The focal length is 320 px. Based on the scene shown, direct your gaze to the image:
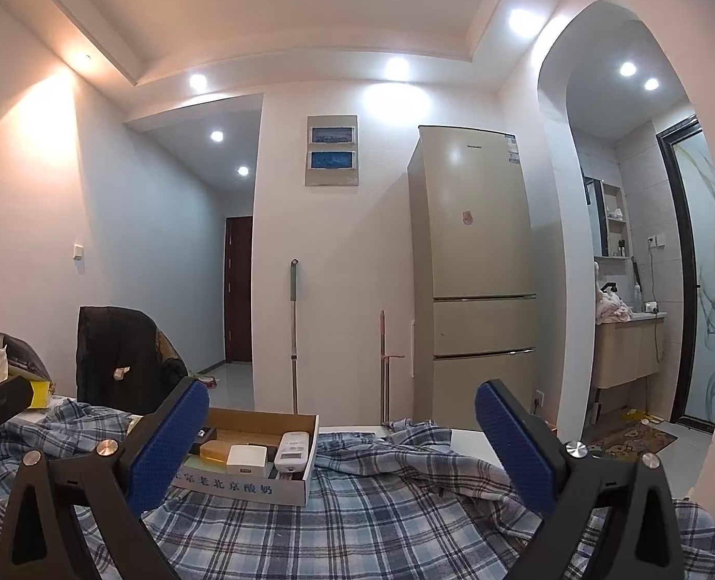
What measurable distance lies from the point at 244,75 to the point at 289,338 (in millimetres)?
1779

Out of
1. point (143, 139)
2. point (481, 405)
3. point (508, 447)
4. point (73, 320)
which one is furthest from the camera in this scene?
point (143, 139)

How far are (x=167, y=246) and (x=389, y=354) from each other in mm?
2493

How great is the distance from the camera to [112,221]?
1886mm

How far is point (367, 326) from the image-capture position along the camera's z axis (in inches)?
70.22

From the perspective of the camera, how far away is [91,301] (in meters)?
1.664

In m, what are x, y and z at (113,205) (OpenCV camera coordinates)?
(-1.896, -0.669, 1.888)

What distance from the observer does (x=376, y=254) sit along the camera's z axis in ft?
5.928

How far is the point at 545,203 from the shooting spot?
153.3 cm

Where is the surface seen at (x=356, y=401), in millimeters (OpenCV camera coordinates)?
(-1, 643, 1757)

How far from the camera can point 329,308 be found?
5.857 feet

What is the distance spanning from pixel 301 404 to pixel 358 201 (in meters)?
1.235

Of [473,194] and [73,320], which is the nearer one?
[473,194]

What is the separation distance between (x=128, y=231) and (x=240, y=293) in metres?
2.306

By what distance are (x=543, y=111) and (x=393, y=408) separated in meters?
1.972

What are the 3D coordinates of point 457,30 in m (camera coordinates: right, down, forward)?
(0.678, -1.664, 1.464)

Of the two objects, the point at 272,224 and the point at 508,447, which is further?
the point at 272,224

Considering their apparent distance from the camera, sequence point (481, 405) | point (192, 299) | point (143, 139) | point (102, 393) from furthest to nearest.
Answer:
point (192, 299) > point (143, 139) > point (102, 393) > point (481, 405)

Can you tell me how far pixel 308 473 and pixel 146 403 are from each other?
4.506ft

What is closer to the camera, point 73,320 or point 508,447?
point 508,447

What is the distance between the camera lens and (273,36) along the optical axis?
4.943 feet

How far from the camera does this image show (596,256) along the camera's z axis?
1.817m

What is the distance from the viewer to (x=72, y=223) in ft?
4.689
